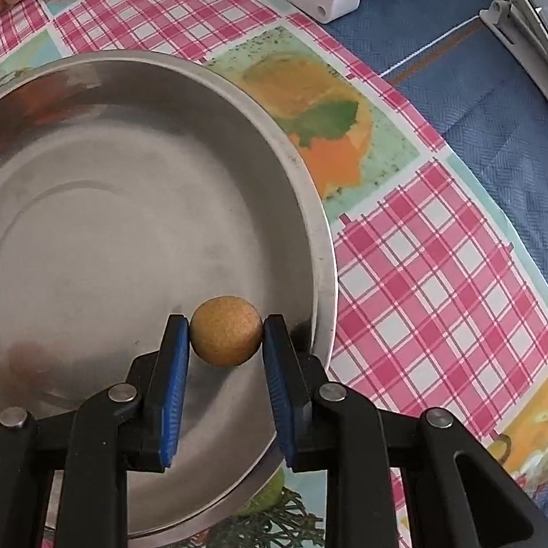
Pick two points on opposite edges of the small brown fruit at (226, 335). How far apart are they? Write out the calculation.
Physical span ≈ 2.3 cm
Endpoints: (226, 296), (226, 366)
Apparent span = 366 − 296 = 70 px
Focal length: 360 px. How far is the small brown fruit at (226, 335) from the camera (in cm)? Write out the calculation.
Distance from the camera = focal length × physical span / apparent span = 360 × 2.3 / 70 = 11.8 cm
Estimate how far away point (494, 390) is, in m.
0.117
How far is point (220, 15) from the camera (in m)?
0.196
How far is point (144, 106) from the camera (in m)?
0.167
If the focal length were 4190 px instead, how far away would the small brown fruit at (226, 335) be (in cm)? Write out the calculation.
Distance from the camera = focal length × physical span / apparent span = 4190 × 2.3 / 70 = 137.7 cm
